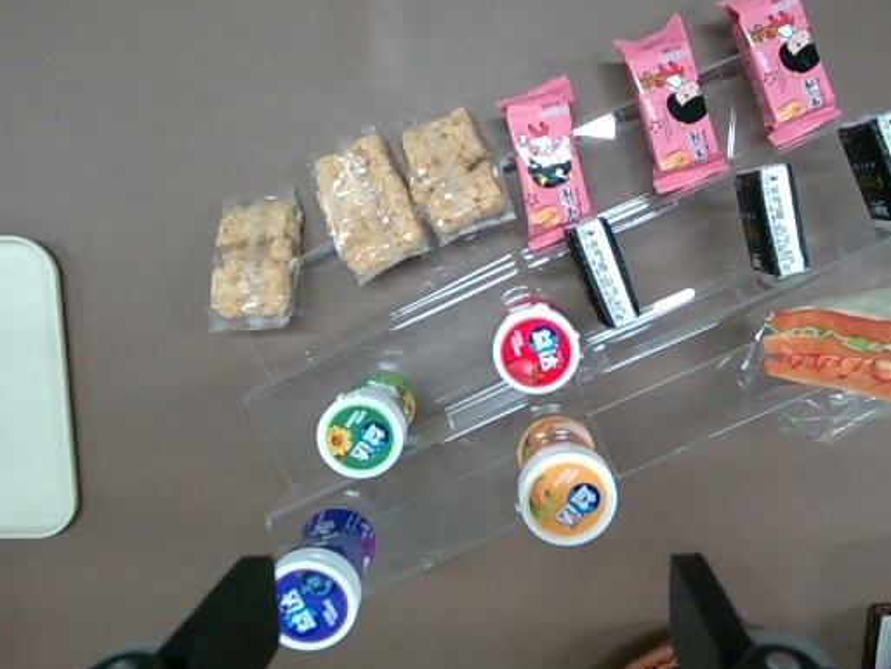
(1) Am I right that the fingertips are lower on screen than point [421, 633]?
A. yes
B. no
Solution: B.
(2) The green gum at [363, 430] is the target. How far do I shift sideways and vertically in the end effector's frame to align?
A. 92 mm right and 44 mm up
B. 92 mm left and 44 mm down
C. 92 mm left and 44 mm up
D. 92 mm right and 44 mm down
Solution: B.
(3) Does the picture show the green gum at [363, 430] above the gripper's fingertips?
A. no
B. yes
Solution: B.
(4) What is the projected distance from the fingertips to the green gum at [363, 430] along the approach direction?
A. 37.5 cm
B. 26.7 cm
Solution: B.
